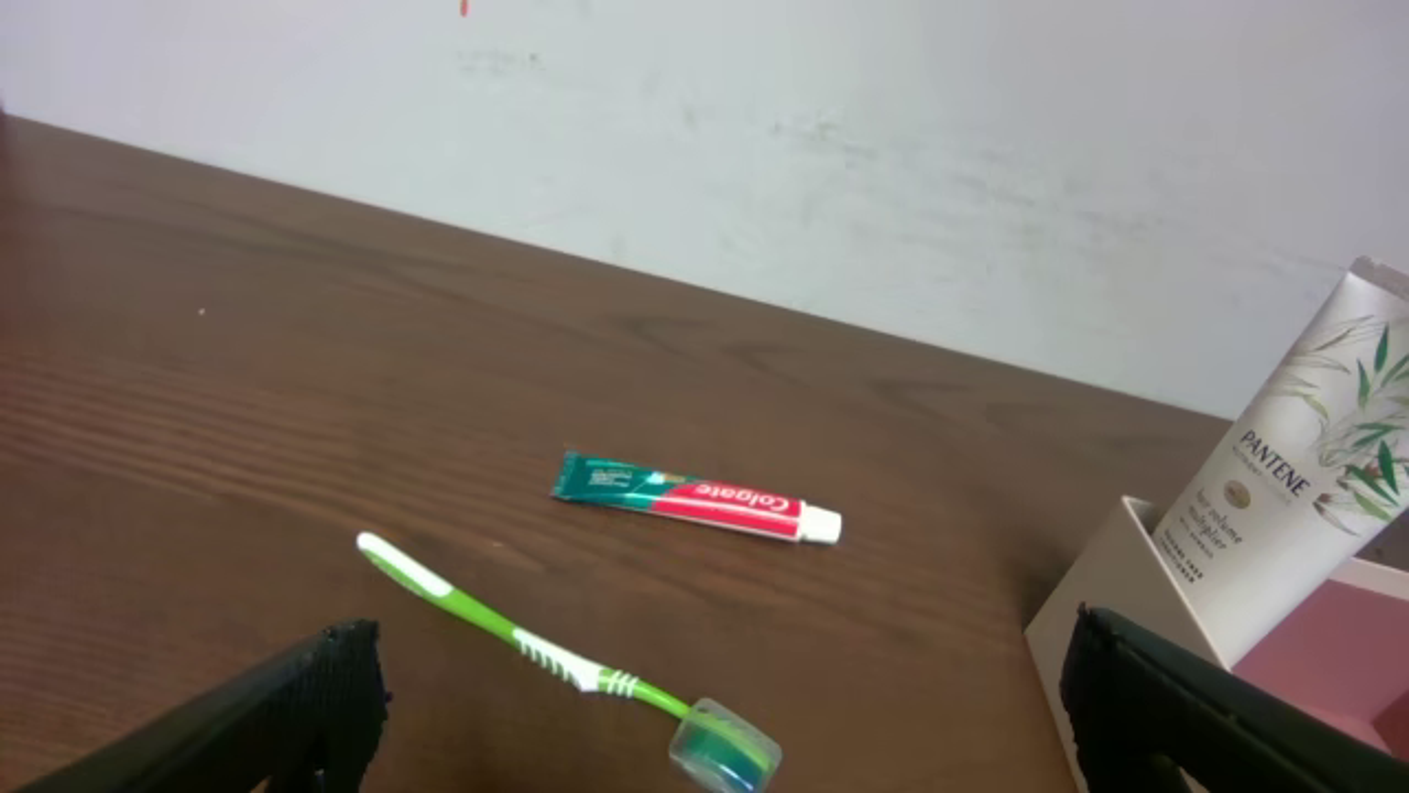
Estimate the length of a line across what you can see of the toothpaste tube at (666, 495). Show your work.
Real span ≈ 14.6 cm
Edges: (559, 474), (839, 531)
Apparent span = √((839 - 559)² + (531 - 474)²) = 286 px
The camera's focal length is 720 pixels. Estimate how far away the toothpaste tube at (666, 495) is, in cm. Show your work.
Distance = focal length · real span / apparent span = 720 · 14.6 / 286 = 36.8 cm
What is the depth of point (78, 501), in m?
0.290
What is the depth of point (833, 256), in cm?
60.0
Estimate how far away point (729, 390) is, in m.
0.487
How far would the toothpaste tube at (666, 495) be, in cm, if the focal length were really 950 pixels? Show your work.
Distance = focal length · real span / apparent span = 950 · 14.6 / 286 = 48.5 cm
